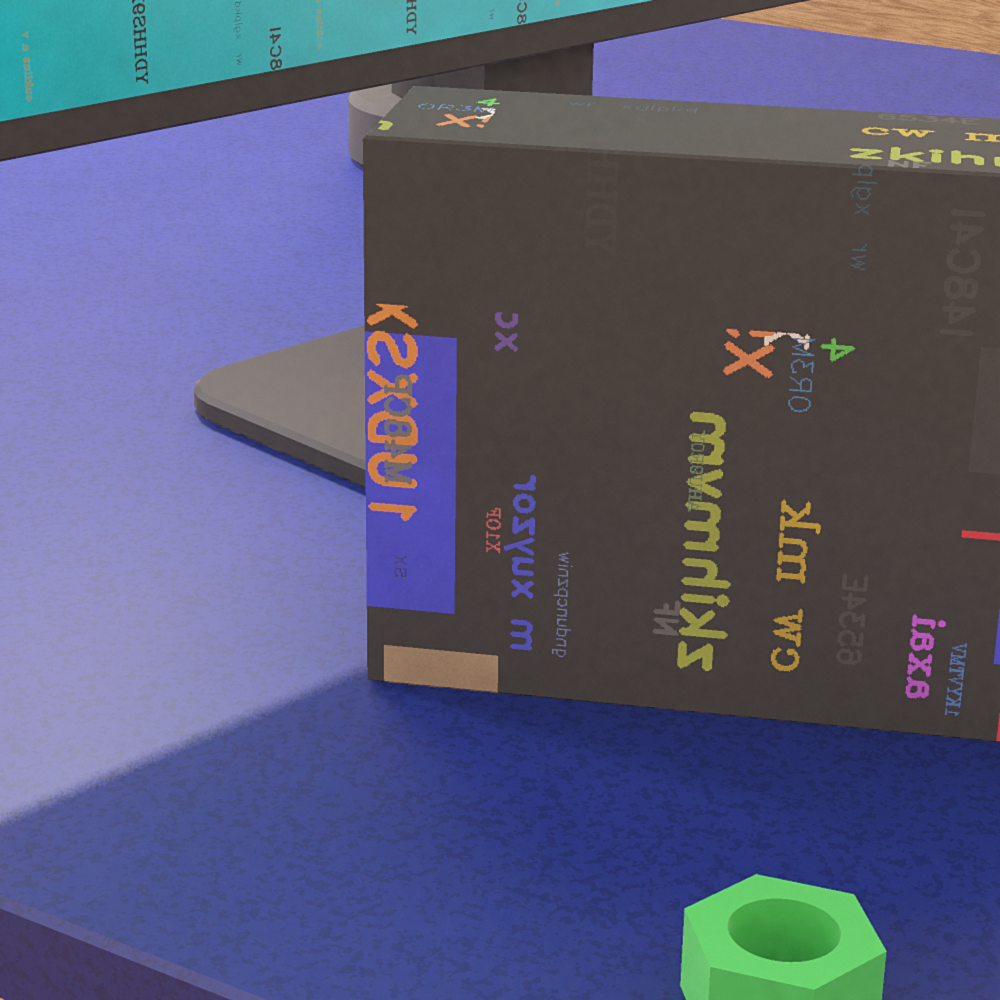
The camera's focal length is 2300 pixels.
how far away is the nut located at (780, 936) from the camera in this shot

0.510 meters.

i need the depth for pixel (680, 113)

0.608 meters.

Given pixel (534, 84) and pixel (421, 397), return the one closer to the camera.

Pixel (421, 397).

What's the camera depth reading for pixel (161, 349)?

0.895 meters.

Could you estimate how far pixel (406, 354) is from the camera?

0.602 meters.

